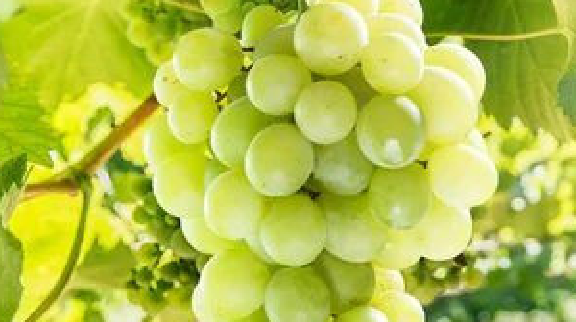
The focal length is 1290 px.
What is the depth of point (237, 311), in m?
0.360
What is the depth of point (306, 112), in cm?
34.0
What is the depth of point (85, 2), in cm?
58.2
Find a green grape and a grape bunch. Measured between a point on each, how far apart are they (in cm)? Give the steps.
Green grape: pixel (444, 106), depth ≈ 35.3 cm
Grape bunch: pixel (312, 236), depth ≈ 34.7 cm
Difference across the image ≈ 5.1 cm
Depth difference = 35.3 - 34.7 = 0.6 cm
Total distance = sqrt(difference across the image^2 + depth difference^2) = sqrt(5.1^2 + 0.6^2) = 5.1 cm
